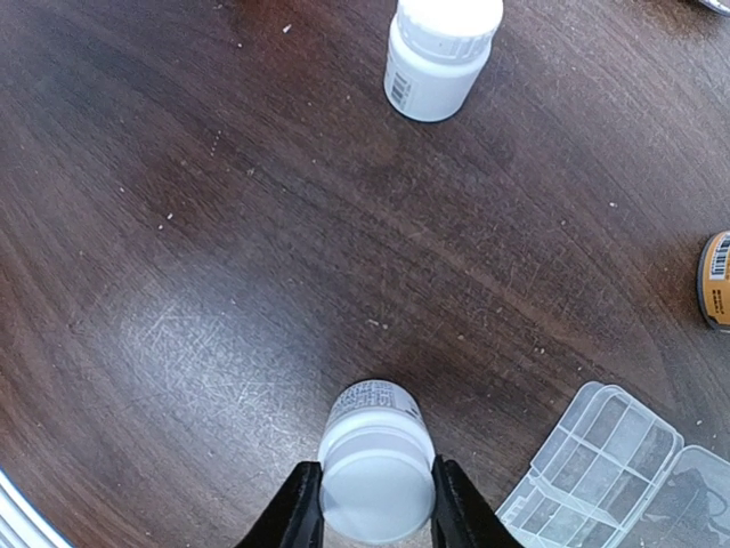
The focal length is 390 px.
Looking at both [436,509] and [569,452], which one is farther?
[569,452]

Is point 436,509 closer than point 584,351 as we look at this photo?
Yes

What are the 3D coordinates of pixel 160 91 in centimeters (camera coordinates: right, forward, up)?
(-9.3, 14.1, 7.9)

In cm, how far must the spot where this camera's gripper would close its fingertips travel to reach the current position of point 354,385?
4.9

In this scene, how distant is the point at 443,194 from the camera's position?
0.143 m

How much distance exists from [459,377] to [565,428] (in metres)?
0.055

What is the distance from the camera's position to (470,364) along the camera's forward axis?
142 millimetres

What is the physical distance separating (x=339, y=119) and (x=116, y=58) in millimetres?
120

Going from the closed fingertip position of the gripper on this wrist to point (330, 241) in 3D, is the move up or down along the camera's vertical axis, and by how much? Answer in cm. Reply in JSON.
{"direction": "up", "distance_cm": 6.5}

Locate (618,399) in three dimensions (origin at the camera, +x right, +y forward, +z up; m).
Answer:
(0.111, 0.142, -0.057)

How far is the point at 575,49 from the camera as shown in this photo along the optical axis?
14.6 cm

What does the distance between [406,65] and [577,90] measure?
0.093 meters

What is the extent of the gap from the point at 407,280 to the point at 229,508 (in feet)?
0.406

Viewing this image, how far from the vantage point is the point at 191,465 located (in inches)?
5.43

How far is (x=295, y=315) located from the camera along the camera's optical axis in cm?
14.0

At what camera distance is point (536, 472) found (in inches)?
5.48

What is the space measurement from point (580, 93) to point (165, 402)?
0.737ft

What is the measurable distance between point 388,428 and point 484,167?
4.04 inches

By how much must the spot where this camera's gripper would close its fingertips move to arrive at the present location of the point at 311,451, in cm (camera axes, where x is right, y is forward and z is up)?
(-2.5, 4.7, -1.6)

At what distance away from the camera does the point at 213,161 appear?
0.141 meters

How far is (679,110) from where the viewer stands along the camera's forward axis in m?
0.147

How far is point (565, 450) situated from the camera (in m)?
0.139

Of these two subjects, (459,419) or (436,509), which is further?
(459,419)

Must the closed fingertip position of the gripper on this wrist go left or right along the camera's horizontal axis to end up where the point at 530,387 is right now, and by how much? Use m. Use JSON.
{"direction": "right", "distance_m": 0.063}

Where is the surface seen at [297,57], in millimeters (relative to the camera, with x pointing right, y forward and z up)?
(-31, 142, 89)
